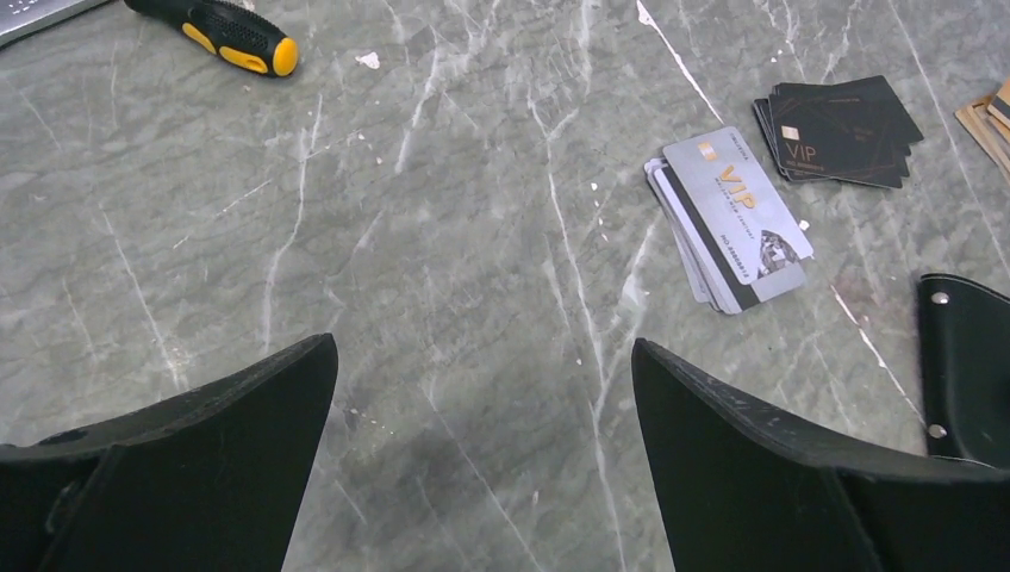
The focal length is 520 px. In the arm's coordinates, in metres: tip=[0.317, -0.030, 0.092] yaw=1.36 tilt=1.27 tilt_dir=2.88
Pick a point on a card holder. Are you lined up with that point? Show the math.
Card holder: pixel (962, 309)
Going straight down, the gripper lands at: (455, 395)
Gap right in the image ≈ 0.270 m
Gap up in the image ≈ 0.056 m
Image right, in the arm's axes = (cos(yaw), sin(yaw)) = (cos(1.36), sin(1.36)) = (0.209, 0.978)
Image up, in the arm's axes = (-sin(yaw), cos(yaw)) = (-0.978, 0.209)
Move = gap right * image right + gap up * image up = 0.270 * (0.209, 0.978) + 0.056 * (-0.978, 0.209) = (0.002, 0.276) m
New position = tip + move = (0.317, -0.030) + (0.002, 0.276) = (0.319, 0.246) m
Length of the move = sqrt(0.002^2 + 0.276^2) = 0.276 m
Lined up (within 0.02 m)? 0.276 >= 0.02, so no
